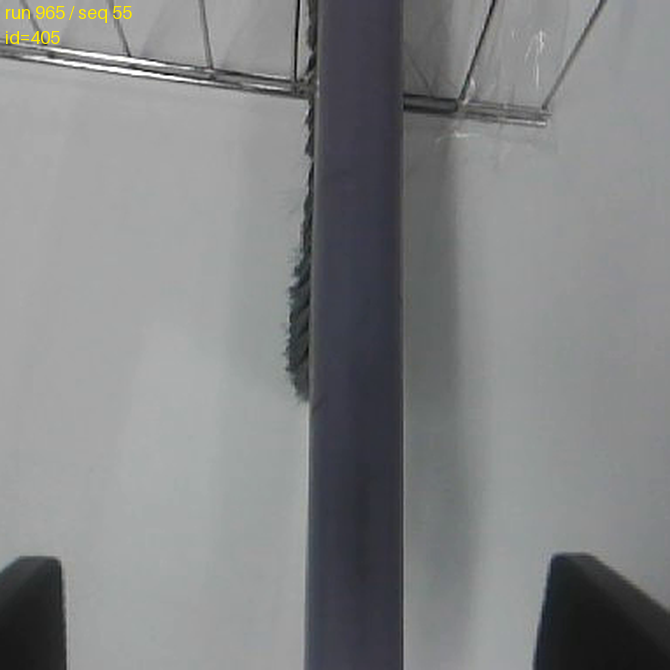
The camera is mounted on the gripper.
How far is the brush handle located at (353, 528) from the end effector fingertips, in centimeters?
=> 13 cm
